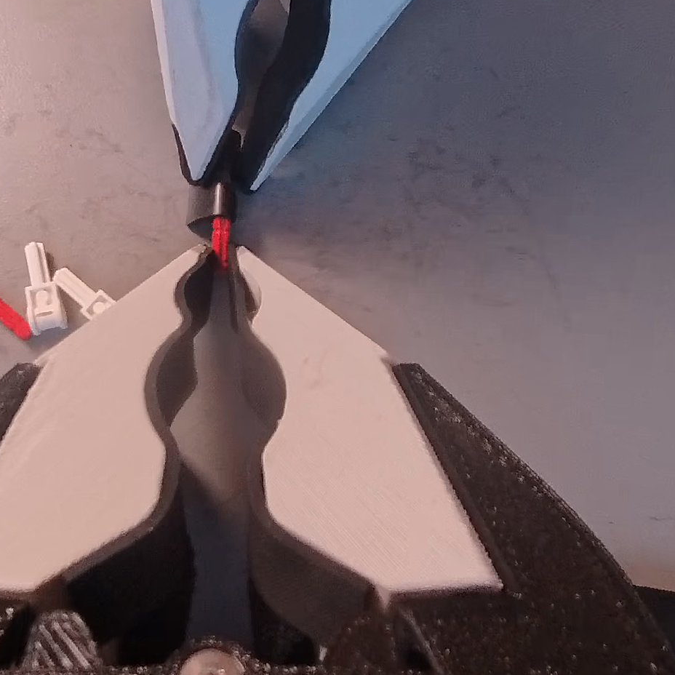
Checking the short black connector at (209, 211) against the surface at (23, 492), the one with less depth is the surface at (23, 492).
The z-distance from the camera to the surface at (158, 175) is 15.2 cm.
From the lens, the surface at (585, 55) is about 19.0 cm away.
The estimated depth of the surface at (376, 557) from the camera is 7.0 cm.
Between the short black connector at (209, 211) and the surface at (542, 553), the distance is 11.0 cm.
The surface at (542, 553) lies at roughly 7.5 cm from the camera.
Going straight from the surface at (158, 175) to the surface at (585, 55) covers 13.3 cm.
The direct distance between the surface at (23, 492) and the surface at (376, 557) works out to 4.4 cm.
